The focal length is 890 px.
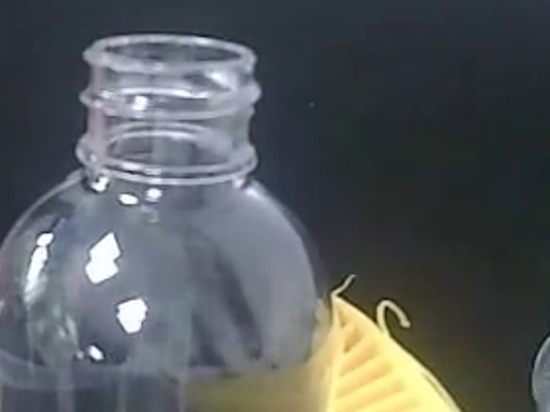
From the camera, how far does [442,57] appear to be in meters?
0.403

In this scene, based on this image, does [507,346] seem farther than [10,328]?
Yes

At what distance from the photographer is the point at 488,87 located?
0.389m

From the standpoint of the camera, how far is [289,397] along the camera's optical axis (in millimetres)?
101

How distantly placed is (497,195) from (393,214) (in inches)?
1.66

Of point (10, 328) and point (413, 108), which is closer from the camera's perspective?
point (10, 328)

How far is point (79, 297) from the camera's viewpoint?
0.096 metres

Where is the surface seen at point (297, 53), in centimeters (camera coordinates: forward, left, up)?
(38.8, -0.9, 6.5)

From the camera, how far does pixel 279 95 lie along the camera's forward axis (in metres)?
0.363

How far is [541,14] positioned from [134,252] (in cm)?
38.5

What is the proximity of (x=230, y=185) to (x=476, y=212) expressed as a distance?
240 mm

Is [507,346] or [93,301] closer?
[93,301]

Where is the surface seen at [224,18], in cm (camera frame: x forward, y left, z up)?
(40.0, 2.2, 8.4)

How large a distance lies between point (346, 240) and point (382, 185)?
35 mm

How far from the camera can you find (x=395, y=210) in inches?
12.67

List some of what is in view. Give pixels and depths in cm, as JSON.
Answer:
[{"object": "open bottle", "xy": [162, 332], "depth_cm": 9.5}]

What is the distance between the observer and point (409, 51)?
40.2 centimetres

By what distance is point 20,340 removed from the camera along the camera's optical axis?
0.324 feet
